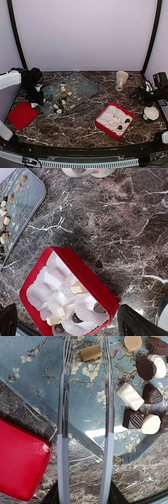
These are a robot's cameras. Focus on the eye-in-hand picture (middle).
You point straight at the tray at (28, 199) after moving 13 cm to the left and 9 cm up.
The gap from the gripper tips to the red box at (87, 276) is around 12 cm.
The remaining forward travel before the fingers are even with the tray at (28, 199) is 35 cm.
